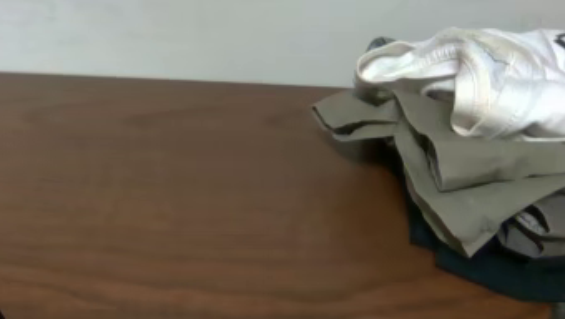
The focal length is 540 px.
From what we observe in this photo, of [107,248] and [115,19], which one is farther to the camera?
[115,19]

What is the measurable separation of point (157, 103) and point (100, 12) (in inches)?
4.74

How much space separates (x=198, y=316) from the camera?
0.321 metres

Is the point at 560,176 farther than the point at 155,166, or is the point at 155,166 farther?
the point at 155,166

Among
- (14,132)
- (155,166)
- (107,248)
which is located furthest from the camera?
(14,132)

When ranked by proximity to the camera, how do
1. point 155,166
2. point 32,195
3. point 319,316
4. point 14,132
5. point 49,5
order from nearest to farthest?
point 319,316 → point 32,195 → point 155,166 → point 14,132 → point 49,5

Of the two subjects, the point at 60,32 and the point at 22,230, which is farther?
the point at 60,32

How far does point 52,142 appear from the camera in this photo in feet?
1.601

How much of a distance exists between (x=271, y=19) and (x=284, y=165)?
188 mm

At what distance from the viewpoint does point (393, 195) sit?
44.0cm

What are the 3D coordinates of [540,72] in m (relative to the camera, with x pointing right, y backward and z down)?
(0.177, -0.372, -0.060)

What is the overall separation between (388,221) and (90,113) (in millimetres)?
315

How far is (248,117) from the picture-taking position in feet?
1.792

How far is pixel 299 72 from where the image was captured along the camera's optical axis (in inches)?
24.05

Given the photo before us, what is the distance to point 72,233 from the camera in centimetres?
37.9

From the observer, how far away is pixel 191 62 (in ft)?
1.989

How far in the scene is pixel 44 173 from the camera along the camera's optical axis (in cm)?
44.2

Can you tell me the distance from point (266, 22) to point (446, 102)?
25.1 centimetres

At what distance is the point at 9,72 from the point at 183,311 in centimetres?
43.6

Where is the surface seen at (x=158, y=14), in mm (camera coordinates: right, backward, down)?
(-134, -576, -157)

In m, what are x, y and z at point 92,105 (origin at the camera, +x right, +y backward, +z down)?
(-0.198, -0.556, -0.056)

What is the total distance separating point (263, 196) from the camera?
0.429 metres

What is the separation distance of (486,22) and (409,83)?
0.223m
